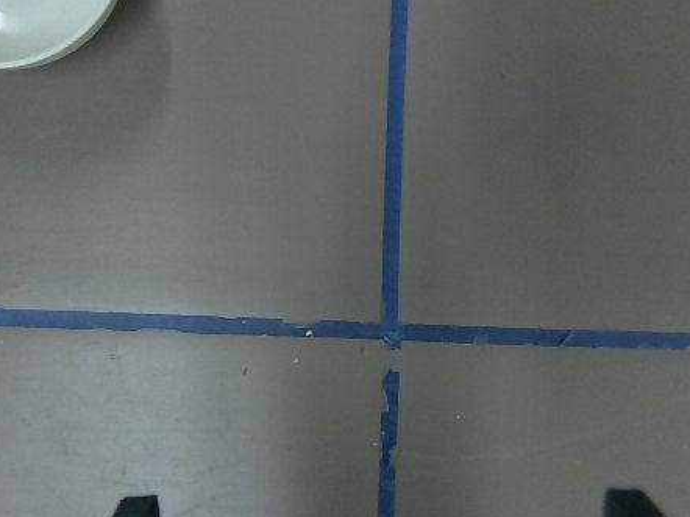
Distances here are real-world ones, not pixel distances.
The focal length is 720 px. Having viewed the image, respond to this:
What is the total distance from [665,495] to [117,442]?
1.064ft

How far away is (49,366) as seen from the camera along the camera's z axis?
408 mm

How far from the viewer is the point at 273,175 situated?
0.417 meters

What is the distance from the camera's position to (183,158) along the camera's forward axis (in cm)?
41.2

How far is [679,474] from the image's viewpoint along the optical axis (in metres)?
0.440

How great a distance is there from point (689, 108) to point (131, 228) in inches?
13.21

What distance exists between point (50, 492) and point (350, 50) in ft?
1.006

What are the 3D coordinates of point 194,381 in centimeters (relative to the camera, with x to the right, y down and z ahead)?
(-8.7, 7.1, 41.5)

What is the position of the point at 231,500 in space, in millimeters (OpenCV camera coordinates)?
(-66, 140, 418)

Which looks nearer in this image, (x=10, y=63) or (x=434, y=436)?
(x=10, y=63)

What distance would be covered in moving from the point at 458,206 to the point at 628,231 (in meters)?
0.103

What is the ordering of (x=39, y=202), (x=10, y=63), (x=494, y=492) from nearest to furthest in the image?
(x=10, y=63) → (x=39, y=202) → (x=494, y=492)

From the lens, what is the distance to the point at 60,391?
0.408 meters

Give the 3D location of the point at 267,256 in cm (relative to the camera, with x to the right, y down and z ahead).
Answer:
(-4.5, -0.1, 41.7)

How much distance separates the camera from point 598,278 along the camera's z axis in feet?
1.424

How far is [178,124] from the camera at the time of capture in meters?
0.411

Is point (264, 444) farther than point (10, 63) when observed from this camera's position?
Yes

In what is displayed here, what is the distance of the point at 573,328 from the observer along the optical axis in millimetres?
433

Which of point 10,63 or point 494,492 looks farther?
point 494,492

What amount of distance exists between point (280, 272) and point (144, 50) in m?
0.149

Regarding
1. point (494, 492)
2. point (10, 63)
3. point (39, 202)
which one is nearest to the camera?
point (10, 63)

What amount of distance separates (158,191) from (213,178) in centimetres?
3.2

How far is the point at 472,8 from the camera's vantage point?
42.5 centimetres
